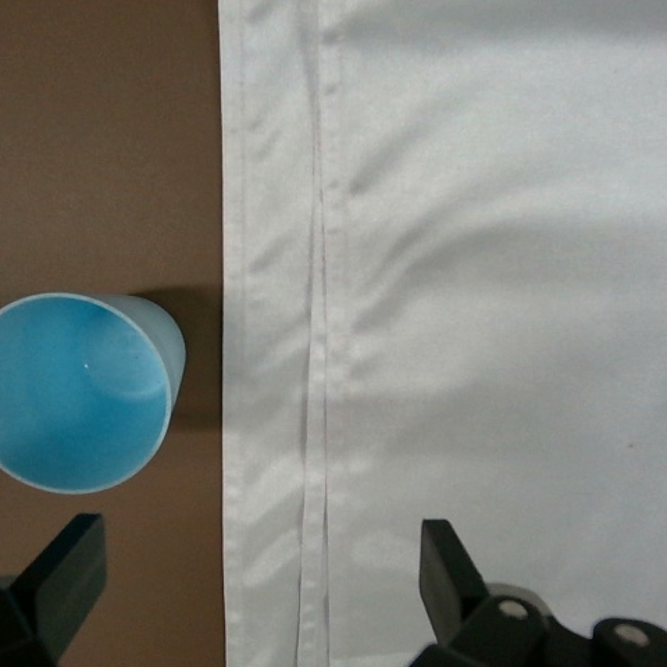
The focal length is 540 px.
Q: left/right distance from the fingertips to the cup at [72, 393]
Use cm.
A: 10.0 to the left
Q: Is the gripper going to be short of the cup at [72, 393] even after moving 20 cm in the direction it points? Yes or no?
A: No.
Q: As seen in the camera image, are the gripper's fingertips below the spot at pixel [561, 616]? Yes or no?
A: No.
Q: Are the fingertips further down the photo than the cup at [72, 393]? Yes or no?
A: Yes.
